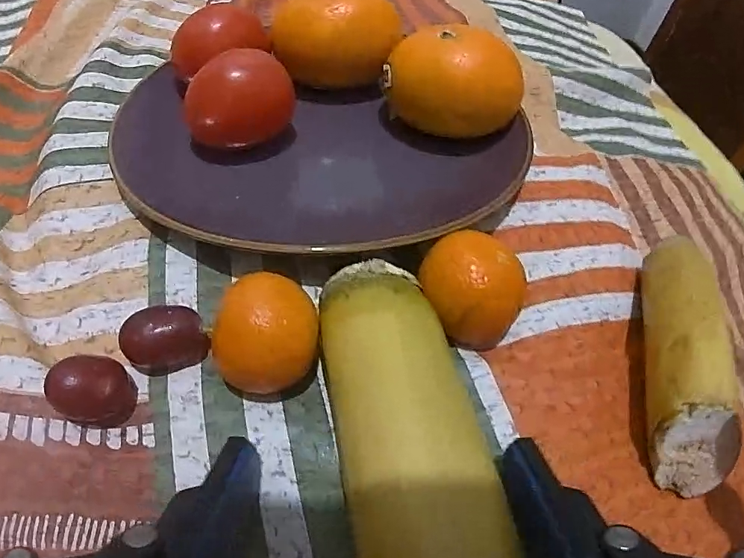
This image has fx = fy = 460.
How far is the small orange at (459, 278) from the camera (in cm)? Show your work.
True span ~ 3.4 cm
Edges: (427, 256), (515, 318)
Span in the image = sqrt((515 - 427)**2 + (318 - 256)**2) = 108 px
Distance = focal length * true span / span in the image = 460 * 3.4 / 108 = 14.5 cm
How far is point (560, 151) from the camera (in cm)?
22.0
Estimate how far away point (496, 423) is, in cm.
13.2
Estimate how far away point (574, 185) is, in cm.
19.7
